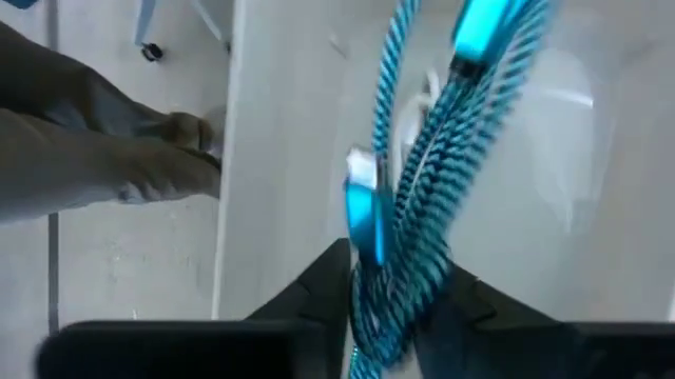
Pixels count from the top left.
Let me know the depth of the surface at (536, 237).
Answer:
15.3cm
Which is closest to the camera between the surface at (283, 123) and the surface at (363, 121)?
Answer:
The surface at (283, 123)
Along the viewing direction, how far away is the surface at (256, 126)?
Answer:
12.4cm
